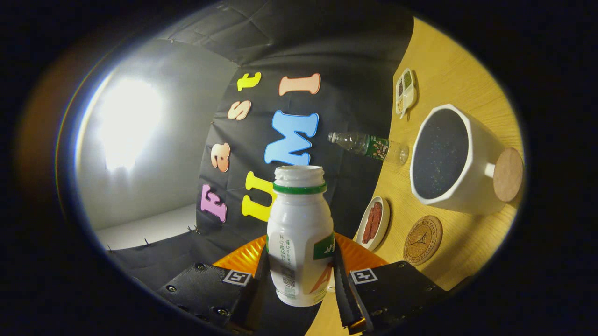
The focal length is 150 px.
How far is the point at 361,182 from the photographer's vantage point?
68.1 centimetres

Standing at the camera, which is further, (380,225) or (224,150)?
(224,150)

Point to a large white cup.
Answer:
[450,158]

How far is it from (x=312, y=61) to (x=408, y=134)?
2.603ft

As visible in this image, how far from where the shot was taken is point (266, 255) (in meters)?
0.100

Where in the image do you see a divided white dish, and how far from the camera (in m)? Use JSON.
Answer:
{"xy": [404, 91], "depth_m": 0.360}

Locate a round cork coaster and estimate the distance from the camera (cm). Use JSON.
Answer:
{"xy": [422, 239], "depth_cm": 14.7}

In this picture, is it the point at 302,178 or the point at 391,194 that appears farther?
the point at 391,194

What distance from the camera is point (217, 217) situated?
102.8 centimetres

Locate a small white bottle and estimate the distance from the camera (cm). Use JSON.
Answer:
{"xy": [299, 233], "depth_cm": 9.1}

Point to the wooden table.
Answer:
[458, 79]

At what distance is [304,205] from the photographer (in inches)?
3.80

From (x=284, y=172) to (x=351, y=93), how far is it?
0.812 m

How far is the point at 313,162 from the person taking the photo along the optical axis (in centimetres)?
76.9

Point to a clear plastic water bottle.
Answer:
(369, 145)

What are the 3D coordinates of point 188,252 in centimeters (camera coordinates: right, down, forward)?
(-90.4, 70.8, 77.5)

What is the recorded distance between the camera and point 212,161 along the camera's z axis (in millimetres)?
1070

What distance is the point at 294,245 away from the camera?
0.295ft

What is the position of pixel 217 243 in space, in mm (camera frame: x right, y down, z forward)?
(-714, 662, 992)

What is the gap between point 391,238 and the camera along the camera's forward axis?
0.257 m

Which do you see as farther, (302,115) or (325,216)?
(302,115)

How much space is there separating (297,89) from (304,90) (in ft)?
0.160

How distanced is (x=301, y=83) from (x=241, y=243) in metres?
1.289
